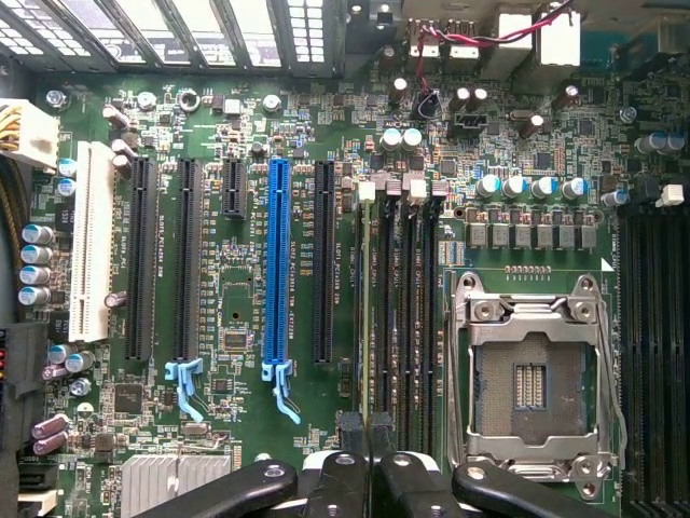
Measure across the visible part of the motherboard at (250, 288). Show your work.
Actual size ~ 27.5 cm
Edges: (23, 289), (619, 287)
Size in pixels = sqrt((619 - 23)**2 + (289 - 287)**2) = 596 px
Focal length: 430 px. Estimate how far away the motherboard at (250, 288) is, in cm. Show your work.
Distance = focal length * actual size / size in pixels = 430 * 27.5 / 596 = 19.8 cm
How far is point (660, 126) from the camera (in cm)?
20.7
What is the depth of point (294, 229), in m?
0.199
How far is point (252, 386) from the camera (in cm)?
19.5
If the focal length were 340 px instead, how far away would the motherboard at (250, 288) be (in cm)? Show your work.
Distance = focal length * actual size / size in pixels = 340 * 27.5 / 596 = 15.7 cm
